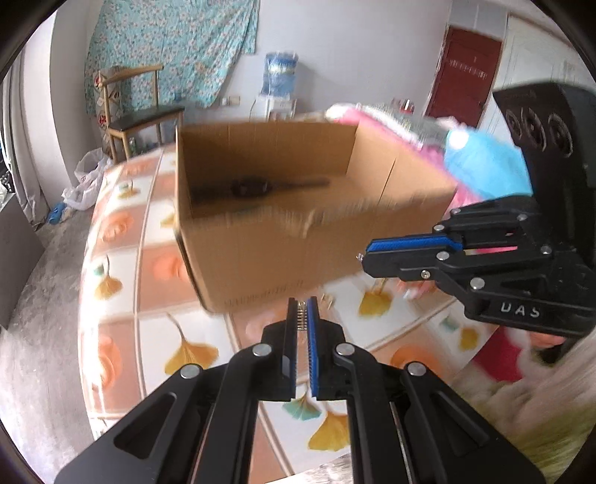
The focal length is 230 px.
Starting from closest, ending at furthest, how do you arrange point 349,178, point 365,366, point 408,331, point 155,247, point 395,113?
point 365,366
point 408,331
point 155,247
point 349,178
point 395,113

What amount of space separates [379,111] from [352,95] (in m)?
1.625

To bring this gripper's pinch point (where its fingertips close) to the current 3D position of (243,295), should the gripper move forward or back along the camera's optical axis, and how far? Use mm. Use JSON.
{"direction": "forward", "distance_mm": 63}

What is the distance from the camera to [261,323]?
0.205 m

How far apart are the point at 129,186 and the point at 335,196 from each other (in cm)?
37.4

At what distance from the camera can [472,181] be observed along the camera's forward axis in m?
0.476

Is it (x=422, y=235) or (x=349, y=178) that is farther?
(x=349, y=178)

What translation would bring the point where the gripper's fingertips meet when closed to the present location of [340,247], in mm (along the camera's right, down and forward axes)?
(37, -37, 70)

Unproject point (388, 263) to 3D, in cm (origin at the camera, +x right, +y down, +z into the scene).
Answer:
(5.2, 0.8, 12.6)

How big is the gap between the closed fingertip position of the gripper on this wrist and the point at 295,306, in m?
0.022

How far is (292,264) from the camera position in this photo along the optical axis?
18.9cm

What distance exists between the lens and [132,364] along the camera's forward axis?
0.148 meters

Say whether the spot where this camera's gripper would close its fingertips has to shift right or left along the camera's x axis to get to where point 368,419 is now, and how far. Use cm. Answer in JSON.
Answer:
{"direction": "right", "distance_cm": 1.9}

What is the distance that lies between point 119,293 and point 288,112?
1822mm

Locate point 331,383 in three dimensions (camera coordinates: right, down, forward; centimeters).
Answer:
(1.1, 4.5, 6.7)

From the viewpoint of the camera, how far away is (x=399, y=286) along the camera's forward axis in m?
0.255

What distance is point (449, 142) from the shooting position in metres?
0.507

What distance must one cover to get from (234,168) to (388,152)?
0.784ft

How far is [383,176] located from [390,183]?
0.061 ft

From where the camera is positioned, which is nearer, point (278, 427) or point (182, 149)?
point (278, 427)

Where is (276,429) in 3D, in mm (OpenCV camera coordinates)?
(-17, 141, 139)

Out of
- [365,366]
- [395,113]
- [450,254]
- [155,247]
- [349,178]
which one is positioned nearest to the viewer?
[365,366]

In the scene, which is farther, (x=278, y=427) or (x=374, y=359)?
(x=278, y=427)

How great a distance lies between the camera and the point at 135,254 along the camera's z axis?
232mm

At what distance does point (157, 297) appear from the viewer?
201mm

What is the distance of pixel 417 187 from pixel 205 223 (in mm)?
283

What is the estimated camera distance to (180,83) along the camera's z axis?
1.215 m
